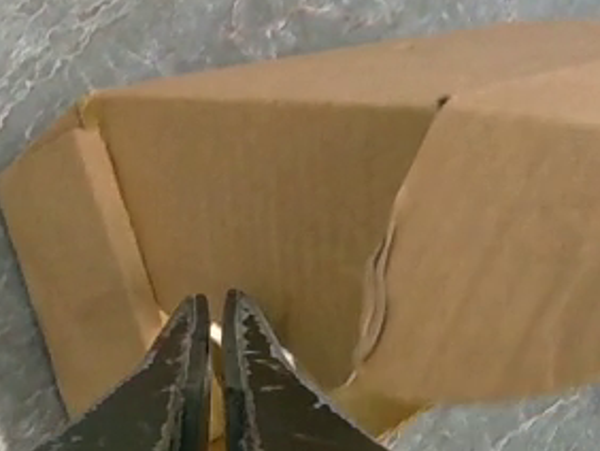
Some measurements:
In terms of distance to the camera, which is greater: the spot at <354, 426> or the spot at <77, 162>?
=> spot at <77, 162>
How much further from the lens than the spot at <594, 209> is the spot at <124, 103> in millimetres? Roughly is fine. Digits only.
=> 73
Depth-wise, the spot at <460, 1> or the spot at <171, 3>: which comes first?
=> spot at <171, 3>
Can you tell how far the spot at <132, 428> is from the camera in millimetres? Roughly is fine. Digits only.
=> 87
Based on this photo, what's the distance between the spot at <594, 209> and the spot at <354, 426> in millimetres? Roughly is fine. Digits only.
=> 37
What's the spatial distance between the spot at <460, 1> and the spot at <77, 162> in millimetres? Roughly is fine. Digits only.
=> 233
